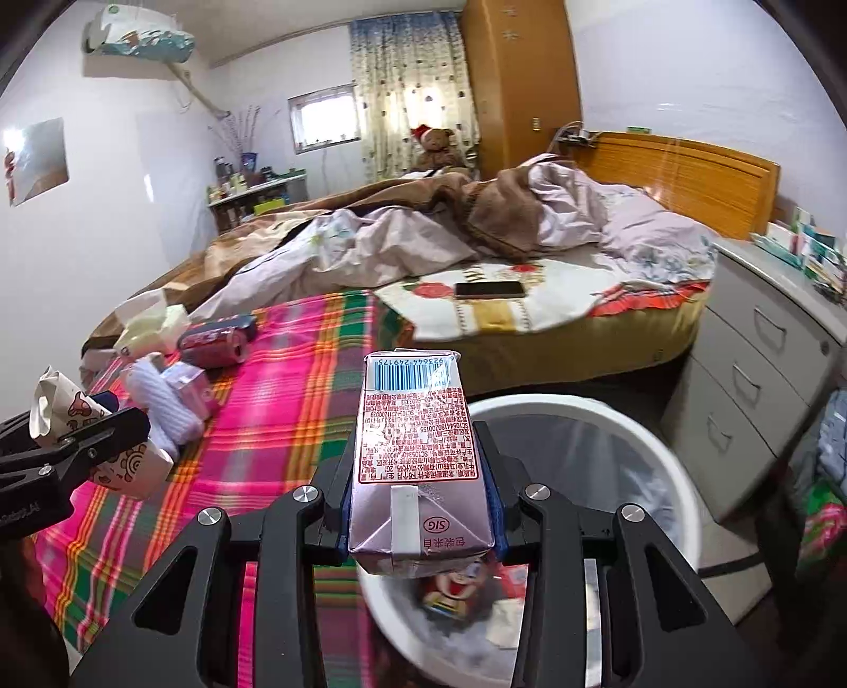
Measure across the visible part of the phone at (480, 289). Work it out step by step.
True span ≈ 16.0 cm
Edges: (454, 290), (524, 289)
Apparent span = √((524 - 454)² + (290 - 289)²) = 70 px
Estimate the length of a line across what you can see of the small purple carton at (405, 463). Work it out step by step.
True span ≈ 3.4 cm
Edges: (353, 463), (480, 463)
Apparent span = 480 - 353 = 127 px
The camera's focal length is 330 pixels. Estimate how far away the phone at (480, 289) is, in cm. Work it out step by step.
Distance from the camera = focal length · true span / apparent span = 330 · 16.0 / 70 = 75.4 cm
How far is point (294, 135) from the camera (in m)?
2.126
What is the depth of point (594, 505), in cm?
25.8
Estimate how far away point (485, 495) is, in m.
0.078
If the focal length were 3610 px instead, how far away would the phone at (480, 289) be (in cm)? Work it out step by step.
Distance from the camera = focal length · true span / apparent span = 3610 · 16.0 / 70 = 825.1 cm
